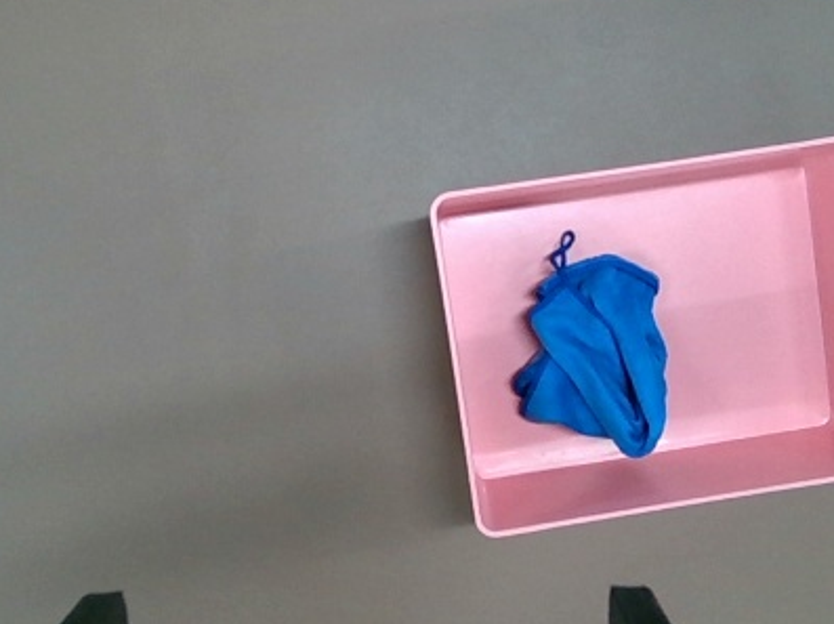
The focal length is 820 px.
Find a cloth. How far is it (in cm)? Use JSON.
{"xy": [597, 372], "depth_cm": 61.0}
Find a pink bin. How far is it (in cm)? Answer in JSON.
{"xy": [769, 242], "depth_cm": 65.0}
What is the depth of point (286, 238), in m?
0.640
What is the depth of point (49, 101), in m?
0.625
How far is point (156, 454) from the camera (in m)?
0.650
